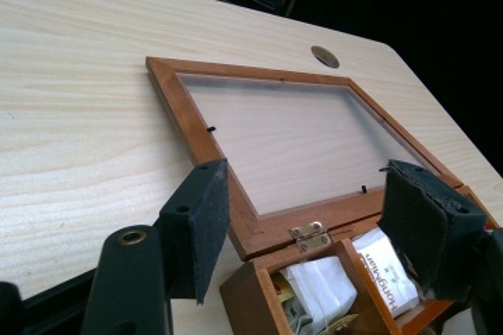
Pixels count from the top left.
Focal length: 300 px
**What's the range from the camera to the brass hinge at pixel (312, 237)?**
17.7 centimeters

**Hey, how wide's the brass hinge at pixel (312, 237)?**
1.5 centimeters

**How far do you reckon the lid at pixel (305, 136) is from the brass hinge at pixel (312, 237)?**
14.5 centimeters

**How far is the lid at pixel (305, 136) from me, looking through this camera?**
30.2 centimeters

